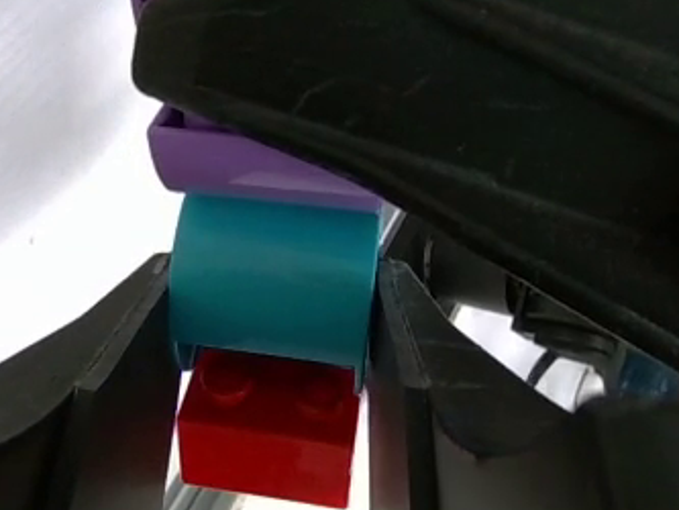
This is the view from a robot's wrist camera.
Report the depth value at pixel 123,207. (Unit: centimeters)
29.3 cm
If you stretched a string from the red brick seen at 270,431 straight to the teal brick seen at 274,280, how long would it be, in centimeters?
3.2 cm
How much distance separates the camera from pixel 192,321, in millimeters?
127 mm
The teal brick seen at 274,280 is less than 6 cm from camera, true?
No
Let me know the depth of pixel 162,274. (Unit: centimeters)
13.1 cm
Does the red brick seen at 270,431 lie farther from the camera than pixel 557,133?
Yes
